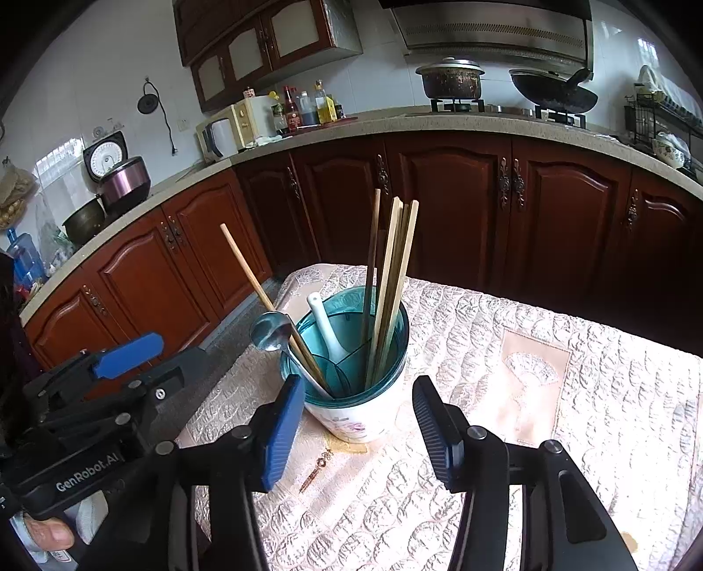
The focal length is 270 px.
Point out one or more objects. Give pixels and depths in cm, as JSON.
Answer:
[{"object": "utensil holder", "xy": [355, 377], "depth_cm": 28.5}, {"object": "quilted cloth", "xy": [549, 395], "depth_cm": 26.2}, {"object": "dark cabinets", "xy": [447, 207], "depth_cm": 81.1}]

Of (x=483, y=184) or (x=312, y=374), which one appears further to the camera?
(x=483, y=184)

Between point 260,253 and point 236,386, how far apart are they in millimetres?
1192

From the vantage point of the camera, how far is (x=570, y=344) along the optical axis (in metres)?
0.269

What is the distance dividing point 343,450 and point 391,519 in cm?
10.1

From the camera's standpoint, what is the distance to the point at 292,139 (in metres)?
0.870

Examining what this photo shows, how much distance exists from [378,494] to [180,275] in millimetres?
1189

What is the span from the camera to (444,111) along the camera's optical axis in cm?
79.6

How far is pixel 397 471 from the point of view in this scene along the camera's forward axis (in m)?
0.253

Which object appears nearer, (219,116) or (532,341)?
(532,341)

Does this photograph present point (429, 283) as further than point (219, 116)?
No

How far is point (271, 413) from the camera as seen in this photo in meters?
0.093

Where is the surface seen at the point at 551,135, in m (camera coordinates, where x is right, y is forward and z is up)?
(0.527, 0.465, 0.471)

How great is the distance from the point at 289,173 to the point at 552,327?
3.525ft

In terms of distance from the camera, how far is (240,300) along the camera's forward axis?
138.7 centimetres

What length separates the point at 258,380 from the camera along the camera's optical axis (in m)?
0.375

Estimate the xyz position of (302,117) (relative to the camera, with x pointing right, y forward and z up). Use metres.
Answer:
(-0.271, 1.091, 0.975)

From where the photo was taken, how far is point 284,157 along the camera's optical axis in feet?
3.132
